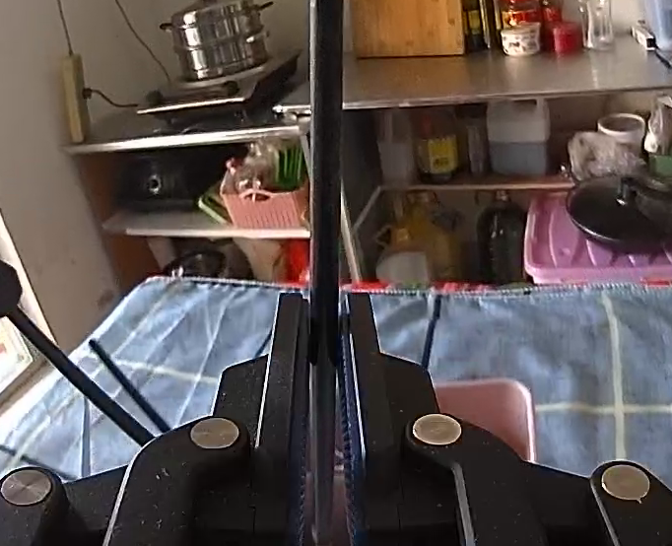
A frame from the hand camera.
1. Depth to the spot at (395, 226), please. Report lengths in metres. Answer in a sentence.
The spot at (395, 226) is at a depth of 1.65 metres.
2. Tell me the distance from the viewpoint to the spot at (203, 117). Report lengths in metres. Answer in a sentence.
In this image, the depth of the spot at (203, 117) is roughly 1.39 metres.
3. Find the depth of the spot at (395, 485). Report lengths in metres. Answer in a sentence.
From the look of it, the spot at (395, 485) is 0.08 metres from the camera.
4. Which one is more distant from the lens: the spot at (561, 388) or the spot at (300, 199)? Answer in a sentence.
Out of the spot at (561, 388) and the spot at (300, 199), the one further from the camera is the spot at (300, 199).
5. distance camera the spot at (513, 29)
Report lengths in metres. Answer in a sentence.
From the lens, the spot at (513, 29) is about 1.35 metres away.
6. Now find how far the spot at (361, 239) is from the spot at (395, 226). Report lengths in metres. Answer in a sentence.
The actual distance between the spot at (395, 226) and the spot at (361, 239) is close to 0.16 metres.
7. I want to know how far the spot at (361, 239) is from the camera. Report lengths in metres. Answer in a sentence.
Looking through the camera, the spot at (361, 239) is about 1.53 metres away.
